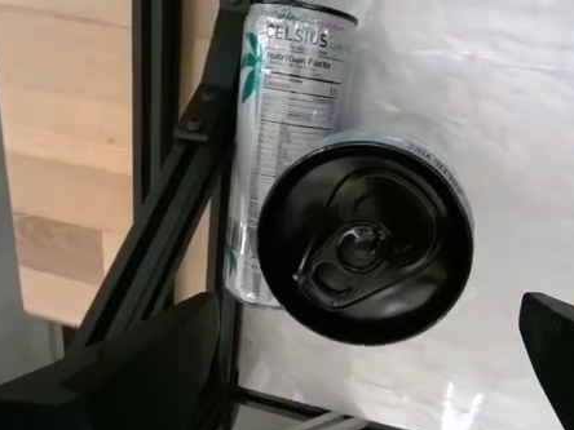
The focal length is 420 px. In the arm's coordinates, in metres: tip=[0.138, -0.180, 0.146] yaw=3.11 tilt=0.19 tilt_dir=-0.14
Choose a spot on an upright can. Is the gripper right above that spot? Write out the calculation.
Upright can: at (362, 239)
Going straight down, the gripper lands at: (366, 305)
Offset right in the image ≈ -0.002 m
Offset up in the image ≈ 0.019 m
Image right, in the arm's axes = (cos(yaw), sin(yaw)) = (cos(3.11), sin(3.11)) = (-1.000, 0.032)
Image up, in the arm's axes = (-sin(yaw), cos(yaw)) = (-0.032, -1.000)
Move = offset right × image right + offset up × image up = -0.002 × (-1.000, 0.032) + 0.019 × (-0.032, -1.000) = (0.001, -0.019) m
New position = tip + move = (0.138, -0.180) + (0.001, -0.019) = (0.139, -0.199) m
Length of the move = √(0.001² + (-0.019)²) = 0.019 m
Lined up (within 0.02 m)? 0.019 < 0.02, so yes
